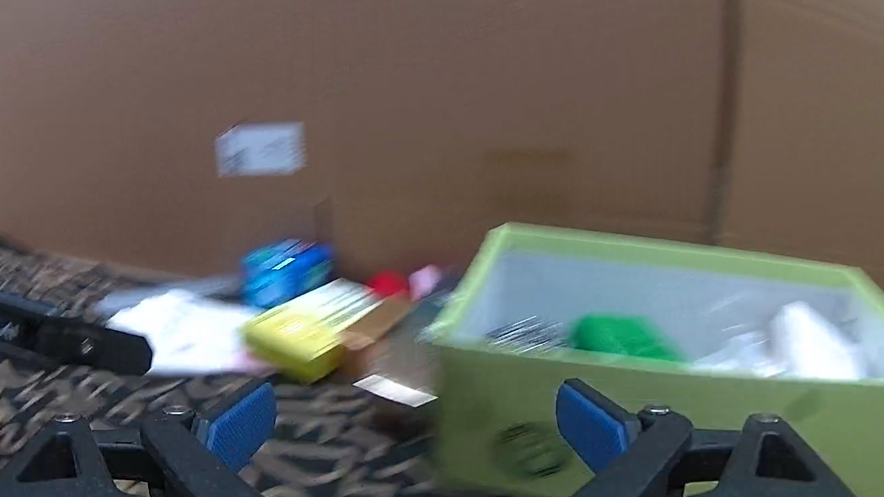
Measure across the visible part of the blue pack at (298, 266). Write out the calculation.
Physical size: about 8.8 cm
Edges: (241, 286), (333, 255)
Size in the image = sqrt((333 - 241)^2 + (286 - 255)^2) = 97 px
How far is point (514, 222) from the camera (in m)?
0.406
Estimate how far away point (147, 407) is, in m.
0.269
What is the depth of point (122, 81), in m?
0.434
